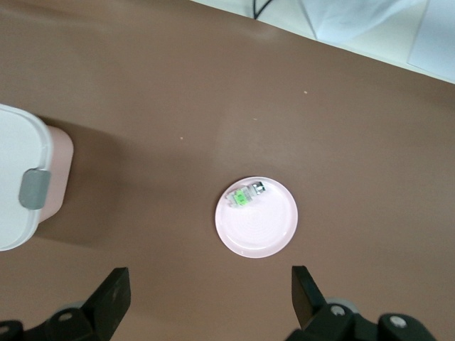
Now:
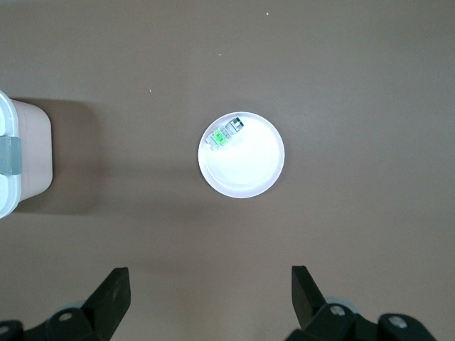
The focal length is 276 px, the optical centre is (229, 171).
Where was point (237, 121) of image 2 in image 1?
[260, 186]
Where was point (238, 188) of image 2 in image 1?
[247, 247]
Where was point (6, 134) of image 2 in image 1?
[38, 167]
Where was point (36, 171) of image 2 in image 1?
[52, 200]
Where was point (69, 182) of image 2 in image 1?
[78, 211]
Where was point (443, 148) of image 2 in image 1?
[434, 242]
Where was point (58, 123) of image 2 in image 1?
[80, 150]
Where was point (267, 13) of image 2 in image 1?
[305, 92]
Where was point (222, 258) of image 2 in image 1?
[218, 311]
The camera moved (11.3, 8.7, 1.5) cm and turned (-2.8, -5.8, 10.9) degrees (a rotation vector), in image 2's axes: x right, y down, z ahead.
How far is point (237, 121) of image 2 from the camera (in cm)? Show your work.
In image 1: (260, 186)
Lens distortion: small
With the camera's turn undone = (260, 186) rotated by (2.8, 5.8, -10.9) degrees = (290, 164)
Shift in x = 290 − 237 = 53 px
Pixels from centre = 290 − 229 = 61 px
Depth = (focal length × move right − pixels from centre × move ahead) ÷ shift = (276 × 11.3 − 61 × 1.5) ÷ 53 = (3118.8 − 91.5) ÷ 53 = 3027.3 ÷ 53 = 57.1 cm
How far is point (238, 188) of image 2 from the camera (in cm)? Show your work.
In image 1: (247, 247)
Lens distortion: small
With the camera's turn undone = (247, 247) rotated by (2.8, 5.8, -10.9) degrees = (288, 226)
Shift in x = 288 − 238 = 50 px
Pixels from centre = 288 − 229 = 59 px
Depth = (focal length × move right − pixels from centre × move ahead) ÷ shift = (276 × 11.3 − 59 × 1.5) ÷ 50 = (3118.8 − 88.5) ÷ 50 = 3030.3 ÷ 50 = 60.6 cm
